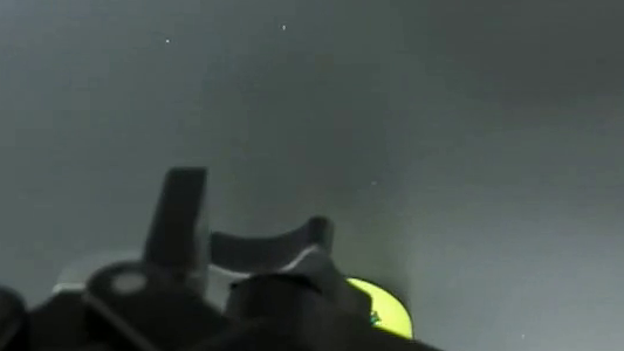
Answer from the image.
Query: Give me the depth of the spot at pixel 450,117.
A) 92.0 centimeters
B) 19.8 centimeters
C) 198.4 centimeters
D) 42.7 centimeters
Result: D
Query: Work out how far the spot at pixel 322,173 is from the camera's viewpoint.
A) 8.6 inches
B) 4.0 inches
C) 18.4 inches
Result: C
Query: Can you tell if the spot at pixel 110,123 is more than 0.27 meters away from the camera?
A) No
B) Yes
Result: B
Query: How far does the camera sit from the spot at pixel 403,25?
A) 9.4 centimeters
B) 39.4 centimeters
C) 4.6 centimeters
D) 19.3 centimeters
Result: B
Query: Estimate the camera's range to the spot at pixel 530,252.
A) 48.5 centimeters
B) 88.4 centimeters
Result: A
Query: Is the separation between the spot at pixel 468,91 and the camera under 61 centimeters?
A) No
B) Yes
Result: B
